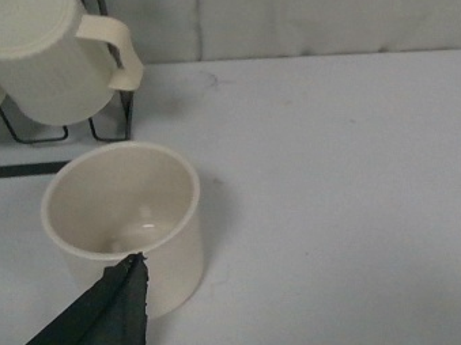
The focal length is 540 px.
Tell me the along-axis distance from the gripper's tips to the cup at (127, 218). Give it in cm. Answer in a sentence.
Moving straight along its axis, the tool tip reaches the level of the cup at (127, 218) after 25.1 centimetres.

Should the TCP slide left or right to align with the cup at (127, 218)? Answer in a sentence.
For alignment with the cup at (127, 218), the direction of travel is left.

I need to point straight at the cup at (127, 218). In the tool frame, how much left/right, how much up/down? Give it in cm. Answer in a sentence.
To line the gripper up with the cup at (127, 218) in its own frame, it should move 14.3 centimetres left and 19.2 centimetres down.

